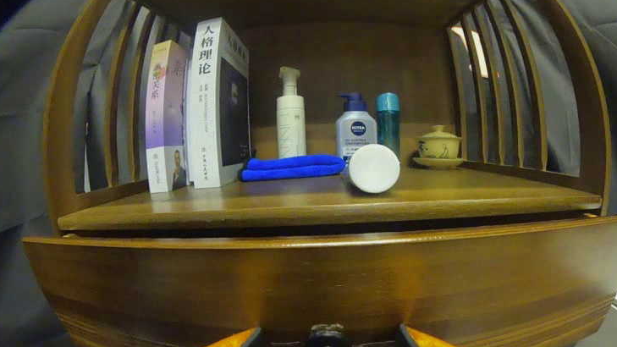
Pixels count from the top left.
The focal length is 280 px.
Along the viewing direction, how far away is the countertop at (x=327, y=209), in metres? roughly 0.162 meters
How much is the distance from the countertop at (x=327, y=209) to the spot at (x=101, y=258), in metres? roughly 0.153 meters
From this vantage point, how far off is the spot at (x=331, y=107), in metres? roughly 0.519 meters
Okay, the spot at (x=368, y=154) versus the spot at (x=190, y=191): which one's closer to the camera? the spot at (x=368, y=154)
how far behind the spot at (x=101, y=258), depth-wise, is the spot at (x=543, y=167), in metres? roughly 0.121 meters
